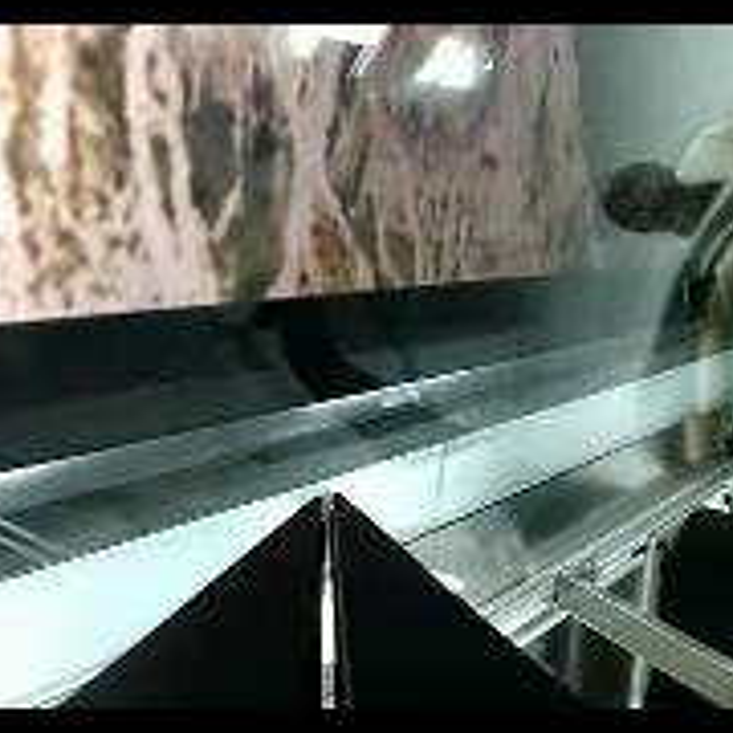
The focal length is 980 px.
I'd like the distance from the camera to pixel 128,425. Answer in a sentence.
Along the camera's viewing axis, pixel 128,425 is 0.294 m out.
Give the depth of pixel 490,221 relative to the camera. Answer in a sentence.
Relative to the camera, pixel 490,221 sits at a depth of 0.448 m.
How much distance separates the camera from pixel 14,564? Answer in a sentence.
In this image, the depth of pixel 14,564 is roughly 0.264 m.
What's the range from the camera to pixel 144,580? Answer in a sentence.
Pixel 144,580 is at a depth of 0.300 m.
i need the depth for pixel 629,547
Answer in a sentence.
In camera coordinates, pixel 629,547 has a depth of 0.588 m.
